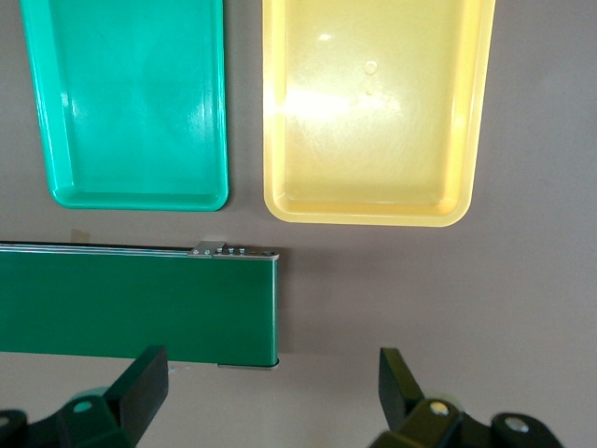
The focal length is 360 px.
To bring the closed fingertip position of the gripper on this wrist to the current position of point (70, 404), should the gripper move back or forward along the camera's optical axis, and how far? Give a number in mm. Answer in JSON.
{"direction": "back", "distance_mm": 59}

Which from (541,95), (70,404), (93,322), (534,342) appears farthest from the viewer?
(534,342)

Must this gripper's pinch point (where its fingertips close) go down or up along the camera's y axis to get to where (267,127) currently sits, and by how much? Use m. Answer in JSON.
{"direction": "up", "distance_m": 0.183}

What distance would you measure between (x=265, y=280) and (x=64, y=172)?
1.068ft

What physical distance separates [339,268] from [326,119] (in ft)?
0.670

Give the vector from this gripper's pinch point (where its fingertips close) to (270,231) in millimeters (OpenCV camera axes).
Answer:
(-31, -52, 346)

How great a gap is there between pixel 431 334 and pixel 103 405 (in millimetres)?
502

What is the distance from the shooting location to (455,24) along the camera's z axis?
0.432 metres

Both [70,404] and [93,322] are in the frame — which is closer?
[70,404]

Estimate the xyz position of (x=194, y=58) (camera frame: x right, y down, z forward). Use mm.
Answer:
(-137, -216, 463)

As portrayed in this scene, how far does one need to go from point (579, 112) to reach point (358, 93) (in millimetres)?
275

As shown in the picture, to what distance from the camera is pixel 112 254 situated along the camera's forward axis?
1.519 feet

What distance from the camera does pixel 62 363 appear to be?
23.10 inches

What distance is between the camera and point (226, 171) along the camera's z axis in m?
0.479

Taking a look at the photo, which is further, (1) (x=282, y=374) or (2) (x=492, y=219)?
(1) (x=282, y=374)

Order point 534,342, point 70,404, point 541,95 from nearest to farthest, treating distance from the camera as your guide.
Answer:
point 70,404, point 541,95, point 534,342

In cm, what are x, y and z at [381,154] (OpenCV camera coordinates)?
(10.5, -9.4, 47.5)

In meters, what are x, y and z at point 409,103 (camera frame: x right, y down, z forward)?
(0.138, -0.156, 0.457)

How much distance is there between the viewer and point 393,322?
0.528 meters

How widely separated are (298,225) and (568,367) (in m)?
0.449

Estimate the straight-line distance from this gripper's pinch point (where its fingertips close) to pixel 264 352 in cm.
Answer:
33.6

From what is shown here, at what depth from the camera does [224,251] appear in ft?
1.529

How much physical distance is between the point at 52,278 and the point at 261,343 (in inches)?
11.41

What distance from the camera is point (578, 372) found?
52.6cm

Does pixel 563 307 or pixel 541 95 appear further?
pixel 563 307

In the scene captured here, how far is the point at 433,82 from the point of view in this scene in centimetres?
44.9

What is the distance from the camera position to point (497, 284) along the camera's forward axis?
0.504 m
